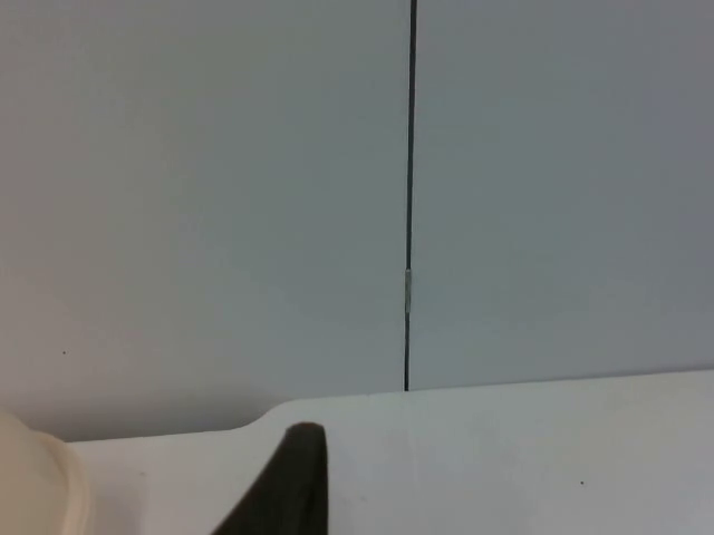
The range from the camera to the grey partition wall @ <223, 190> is 49 centimeters.
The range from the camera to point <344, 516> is 54 centimeters.
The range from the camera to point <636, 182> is 52 centimeters.
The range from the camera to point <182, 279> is 54 centimeters.
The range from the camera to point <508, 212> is 52 centimeters.
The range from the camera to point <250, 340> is 59 centimeters.
